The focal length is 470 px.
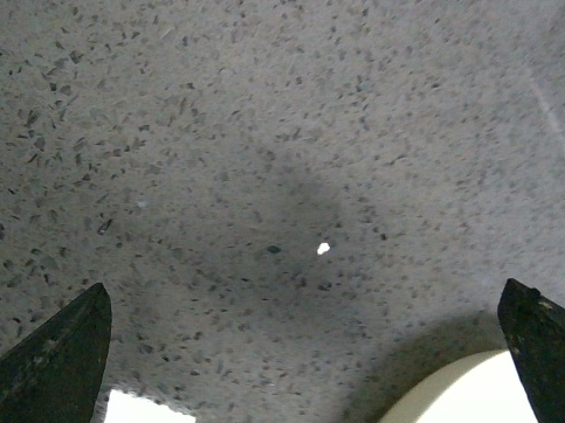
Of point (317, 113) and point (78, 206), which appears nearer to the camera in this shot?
point (78, 206)

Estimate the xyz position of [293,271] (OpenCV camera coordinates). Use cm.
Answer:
(0.3, 1.8, 14.2)

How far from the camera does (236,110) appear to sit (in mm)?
135

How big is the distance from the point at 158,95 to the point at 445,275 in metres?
0.120

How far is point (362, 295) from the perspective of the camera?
0.155m

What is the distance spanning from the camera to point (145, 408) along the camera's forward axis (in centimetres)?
11.7

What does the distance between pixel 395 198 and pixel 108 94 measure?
10.0cm

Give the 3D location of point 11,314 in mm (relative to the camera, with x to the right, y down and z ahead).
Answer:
(-62, 24, 103)

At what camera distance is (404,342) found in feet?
0.537

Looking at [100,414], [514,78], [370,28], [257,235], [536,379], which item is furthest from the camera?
[514,78]

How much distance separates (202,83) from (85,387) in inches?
3.30

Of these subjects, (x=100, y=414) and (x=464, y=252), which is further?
(x=464, y=252)

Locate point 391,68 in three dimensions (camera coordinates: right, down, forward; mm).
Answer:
(38, -51, 167)

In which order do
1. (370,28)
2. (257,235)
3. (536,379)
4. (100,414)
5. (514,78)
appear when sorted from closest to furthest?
(536,379), (100,414), (257,235), (370,28), (514,78)

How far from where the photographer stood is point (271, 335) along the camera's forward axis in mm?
137

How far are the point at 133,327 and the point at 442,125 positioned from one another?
0.132 metres

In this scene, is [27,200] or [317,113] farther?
[317,113]

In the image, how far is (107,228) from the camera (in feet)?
0.378

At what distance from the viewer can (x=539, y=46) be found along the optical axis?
0.216 metres

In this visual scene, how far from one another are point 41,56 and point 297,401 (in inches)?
4.64

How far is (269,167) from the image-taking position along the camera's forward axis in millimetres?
140

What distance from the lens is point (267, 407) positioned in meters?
0.135

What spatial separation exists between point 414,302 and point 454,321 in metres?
0.022
